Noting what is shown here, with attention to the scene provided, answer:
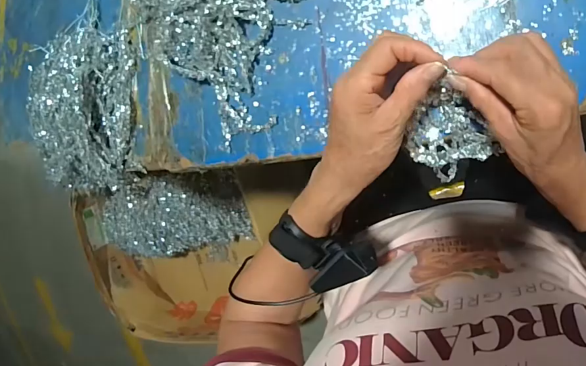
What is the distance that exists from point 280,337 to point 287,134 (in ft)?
0.667

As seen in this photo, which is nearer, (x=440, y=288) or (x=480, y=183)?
(x=440, y=288)

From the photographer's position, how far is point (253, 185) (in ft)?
2.999

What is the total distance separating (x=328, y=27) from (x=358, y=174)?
15.6 cm

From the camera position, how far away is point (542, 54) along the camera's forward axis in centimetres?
21.6

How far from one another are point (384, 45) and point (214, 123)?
219 millimetres

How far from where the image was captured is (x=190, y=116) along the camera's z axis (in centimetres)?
42.9

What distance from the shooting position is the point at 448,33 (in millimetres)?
315

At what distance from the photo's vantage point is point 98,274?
130.9cm

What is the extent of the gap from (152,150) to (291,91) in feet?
0.633

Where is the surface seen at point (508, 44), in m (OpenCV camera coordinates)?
(0.140, -0.088, 0.227)

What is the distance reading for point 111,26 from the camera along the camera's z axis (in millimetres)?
457

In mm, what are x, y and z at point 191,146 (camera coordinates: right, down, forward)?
(-112, -36, 433)

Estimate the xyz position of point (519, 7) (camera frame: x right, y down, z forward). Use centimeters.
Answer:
(19.4, -14.7, 28.5)

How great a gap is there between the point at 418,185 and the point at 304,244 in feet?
0.967

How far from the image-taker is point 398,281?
33.3 cm

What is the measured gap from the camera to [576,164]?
0.234 meters

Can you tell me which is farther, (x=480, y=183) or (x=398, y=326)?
(x=480, y=183)

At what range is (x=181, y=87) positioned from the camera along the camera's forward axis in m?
0.431

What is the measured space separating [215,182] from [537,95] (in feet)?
3.085
